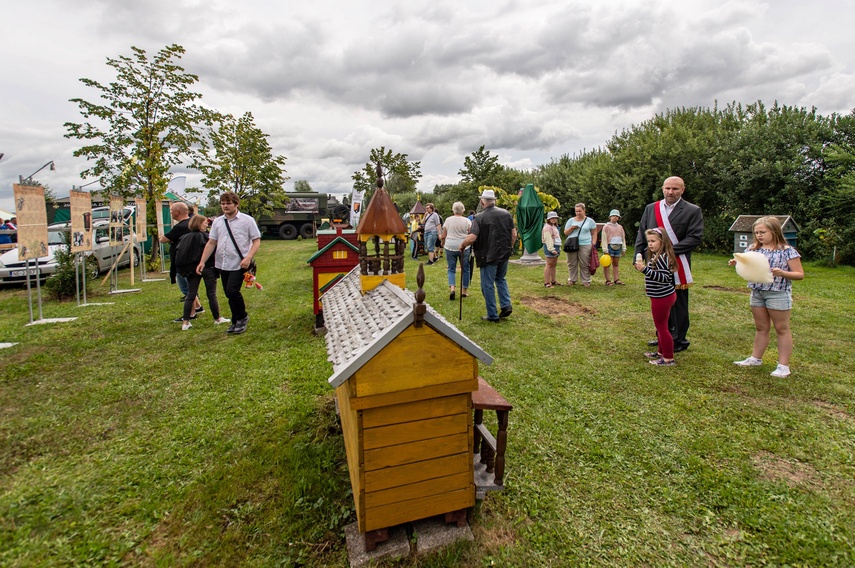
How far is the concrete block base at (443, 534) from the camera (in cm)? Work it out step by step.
Endpoints: (415, 543), (470, 526)
Physical size ≈ 31.4 cm
Size in the image = √((470 − 415)² + (543 − 526)²) = 58 px
Focal length ≈ 410 px
Depth = focal length × physical size / size in the image = 410 × 31.4 / 58 = 222.0 cm
